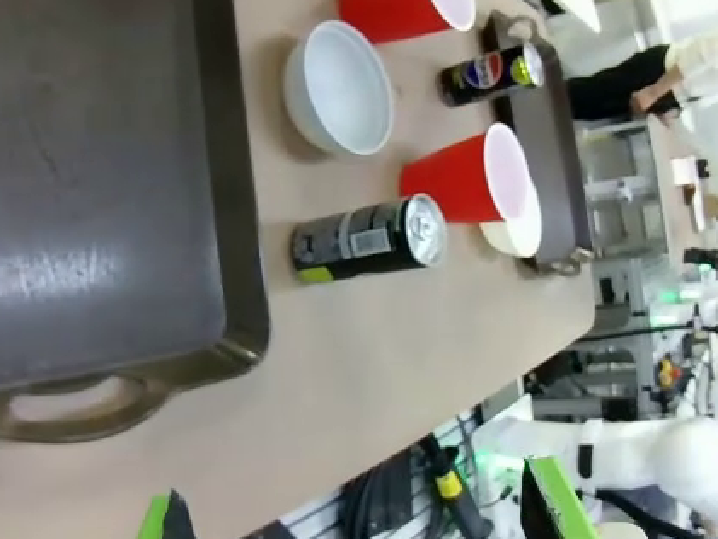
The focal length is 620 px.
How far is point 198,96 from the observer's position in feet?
1.39

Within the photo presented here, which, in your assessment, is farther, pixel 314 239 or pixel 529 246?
pixel 529 246

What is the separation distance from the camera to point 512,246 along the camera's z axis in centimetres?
77.1

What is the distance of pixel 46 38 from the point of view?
1.068 ft

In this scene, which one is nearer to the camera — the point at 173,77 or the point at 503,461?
the point at 173,77

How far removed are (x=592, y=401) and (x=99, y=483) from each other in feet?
10.12

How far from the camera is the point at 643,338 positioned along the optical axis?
2.86m

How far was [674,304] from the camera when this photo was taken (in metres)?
2.88

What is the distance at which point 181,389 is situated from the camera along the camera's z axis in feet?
1.22

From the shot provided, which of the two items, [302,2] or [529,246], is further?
[529,246]

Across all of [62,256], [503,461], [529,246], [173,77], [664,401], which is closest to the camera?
[62,256]

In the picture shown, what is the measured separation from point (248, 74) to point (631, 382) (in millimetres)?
2970

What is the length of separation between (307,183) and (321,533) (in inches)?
17.99

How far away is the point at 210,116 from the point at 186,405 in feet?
0.67

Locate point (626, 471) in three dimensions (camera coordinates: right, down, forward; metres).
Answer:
(0.433, 0.324, 0.897)

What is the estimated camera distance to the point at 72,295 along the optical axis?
1.108ft

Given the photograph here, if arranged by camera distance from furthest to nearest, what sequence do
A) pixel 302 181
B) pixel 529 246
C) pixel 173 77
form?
pixel 529 246 > pixel 302 181 > pixel 173 77

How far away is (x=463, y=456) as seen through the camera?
3.244ft

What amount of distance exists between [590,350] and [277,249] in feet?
9.58

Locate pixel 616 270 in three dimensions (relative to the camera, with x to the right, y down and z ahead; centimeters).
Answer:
(124.7, 0.9, 282.1)

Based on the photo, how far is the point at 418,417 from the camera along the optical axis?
0.63m

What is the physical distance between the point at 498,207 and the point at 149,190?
1.022ft

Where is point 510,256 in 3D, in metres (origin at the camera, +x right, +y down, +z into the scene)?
(0.213, -0.017, 0.849)
